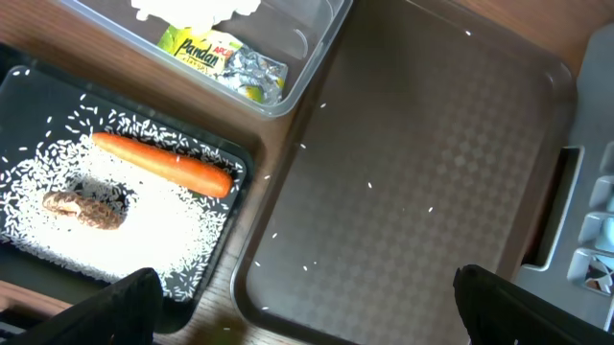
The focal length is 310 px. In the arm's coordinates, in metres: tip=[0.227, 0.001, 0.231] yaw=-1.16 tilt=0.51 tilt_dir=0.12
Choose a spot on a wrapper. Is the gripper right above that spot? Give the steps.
Wrapper: pixel (225, 67)
Where the gripper would land: (273, 210)
Gap right in the picture ≈ -0.048 m
Gap up in the picture ≈ 0.144 m
Picture right, in the arm's axes = (cos(yaw), sin(yaw)) = (cos(-1.16), sin(-1.16)) = (0.399, -0.917)
Picture up, in the arm's axes = (-sin(yaw), cos(yaw)) = (0.917, 0.399)
Move = gap right * picture right + gap up * picture up = -0.048 * (0.399, -0.917) + 0.144 * (0.917, 0.399) = (0.113, 0.101) m
Target = tip + move = (0.227, 0.001) + (0.113, 0.101) = (0.340, 0.102) m
Length of the move = sqrt(0.113^2 + 0.101^2) = 0.152 m
Lined up (within 0.02 m)? 0.152 >= 0.02, so no
